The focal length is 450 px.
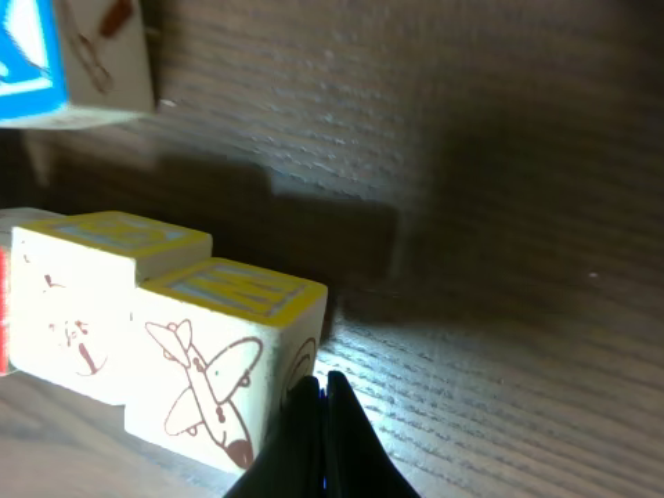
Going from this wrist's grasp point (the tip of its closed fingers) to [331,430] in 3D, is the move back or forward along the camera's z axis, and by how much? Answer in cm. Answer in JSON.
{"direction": "back", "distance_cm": 2.5}

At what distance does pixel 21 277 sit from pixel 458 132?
3.72 inches

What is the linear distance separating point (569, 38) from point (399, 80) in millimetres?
34

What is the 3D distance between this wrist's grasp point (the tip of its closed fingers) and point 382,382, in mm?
26

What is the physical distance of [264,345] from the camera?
76 mm

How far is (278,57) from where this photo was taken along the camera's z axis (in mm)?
101

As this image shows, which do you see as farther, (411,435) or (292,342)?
(411,435)

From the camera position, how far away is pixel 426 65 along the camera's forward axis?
0.314 ft

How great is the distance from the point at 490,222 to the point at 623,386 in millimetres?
47

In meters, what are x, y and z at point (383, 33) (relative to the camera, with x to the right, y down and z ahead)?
(0.011, -0.046, 0.096)

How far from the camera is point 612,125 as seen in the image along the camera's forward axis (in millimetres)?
92

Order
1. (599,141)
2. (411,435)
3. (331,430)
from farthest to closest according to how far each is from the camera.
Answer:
(411,435) > (599,141) > (331,430)

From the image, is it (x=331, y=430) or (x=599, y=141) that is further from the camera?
(x=599, y=141)

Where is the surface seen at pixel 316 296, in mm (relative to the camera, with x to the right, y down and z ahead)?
(-3, 10, 94)

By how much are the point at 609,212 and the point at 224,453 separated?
9.0 centimetres

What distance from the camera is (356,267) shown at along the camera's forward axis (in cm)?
10.9

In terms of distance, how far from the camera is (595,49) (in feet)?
0.293

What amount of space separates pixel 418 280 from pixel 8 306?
0.289 feet

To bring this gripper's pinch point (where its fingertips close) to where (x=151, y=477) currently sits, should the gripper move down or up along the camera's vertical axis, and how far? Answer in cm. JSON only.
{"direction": "down", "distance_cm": 3.7}

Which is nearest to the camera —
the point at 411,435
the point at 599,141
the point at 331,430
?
the point at 331,430

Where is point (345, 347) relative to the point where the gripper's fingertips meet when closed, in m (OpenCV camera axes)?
(0.008, -0.010, 0.019)

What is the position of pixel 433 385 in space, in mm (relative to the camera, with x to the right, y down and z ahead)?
(25, 33, 111)

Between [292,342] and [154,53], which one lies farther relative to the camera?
[154,53]

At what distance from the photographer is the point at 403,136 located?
0.100 m

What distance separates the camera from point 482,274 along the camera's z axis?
103 mm

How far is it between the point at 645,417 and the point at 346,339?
69 mm

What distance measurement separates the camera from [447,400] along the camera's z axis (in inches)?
4.38
